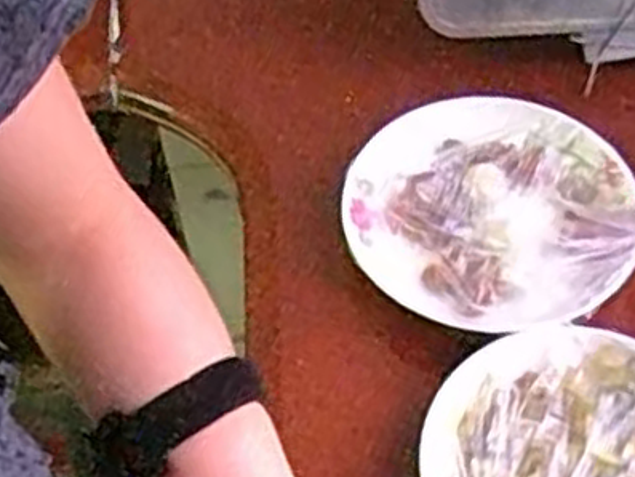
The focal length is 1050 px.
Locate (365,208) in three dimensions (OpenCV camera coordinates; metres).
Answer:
(0.032, -0.020, 0.698)

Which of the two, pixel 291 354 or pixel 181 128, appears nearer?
pixel 291 354

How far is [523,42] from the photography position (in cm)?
79.3

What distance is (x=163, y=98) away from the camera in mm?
819

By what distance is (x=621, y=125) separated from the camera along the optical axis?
0.784 m

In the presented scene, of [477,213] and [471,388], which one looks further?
[477,213]

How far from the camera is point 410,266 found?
0.681m

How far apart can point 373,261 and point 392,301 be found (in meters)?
0.033

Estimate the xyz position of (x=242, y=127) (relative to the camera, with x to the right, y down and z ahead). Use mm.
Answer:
(-58, -86, 810)

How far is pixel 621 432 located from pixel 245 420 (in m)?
0.265

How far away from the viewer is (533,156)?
0.722m

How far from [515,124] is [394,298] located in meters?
0.158

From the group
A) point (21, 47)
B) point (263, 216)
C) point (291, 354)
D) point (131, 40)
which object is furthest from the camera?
point (131, 40)

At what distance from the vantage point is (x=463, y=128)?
0.725m

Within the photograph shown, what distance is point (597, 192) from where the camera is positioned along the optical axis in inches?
27.80

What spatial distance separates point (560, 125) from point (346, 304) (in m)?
0.201

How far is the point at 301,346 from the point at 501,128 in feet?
0.682

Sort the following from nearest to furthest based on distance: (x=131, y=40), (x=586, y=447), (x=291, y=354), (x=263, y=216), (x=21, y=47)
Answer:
(x=21, y=47)
(x=586, y=447)
(x=291, y=354)
(x=263, y=216)
(x=131, y=40)

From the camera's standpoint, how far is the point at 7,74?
12.23 inches

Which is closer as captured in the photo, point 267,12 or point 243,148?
point 243,148

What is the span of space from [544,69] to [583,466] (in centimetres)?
33.3

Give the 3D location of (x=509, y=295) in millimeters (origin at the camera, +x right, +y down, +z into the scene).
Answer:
(121, 36, 657)

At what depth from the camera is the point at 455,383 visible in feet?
2.043
